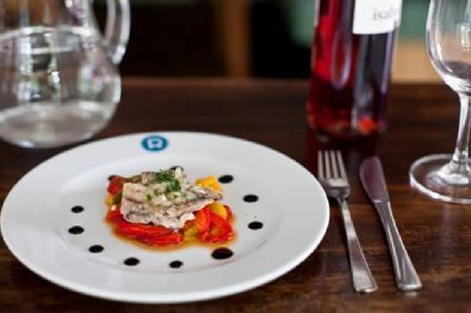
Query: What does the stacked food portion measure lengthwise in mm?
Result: Roughly 98 mm.
